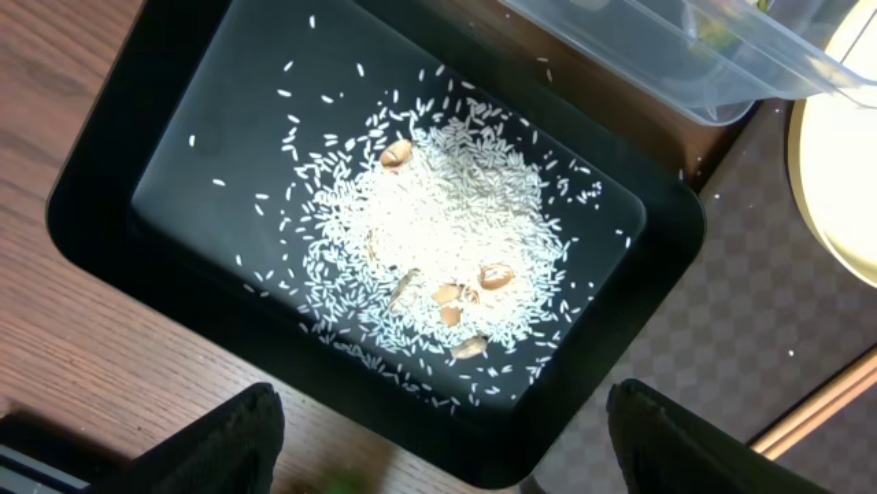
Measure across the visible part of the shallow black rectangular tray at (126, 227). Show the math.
Real size: about 27.2 cm
Opposite edges: (116, 60), (626, 345)
Size in the image = sqrt((626 - 116)^2 + (345 - 60)^2) = 584 px
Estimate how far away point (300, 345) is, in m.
0.25
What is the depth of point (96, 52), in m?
0.23
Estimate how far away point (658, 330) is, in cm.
26.0
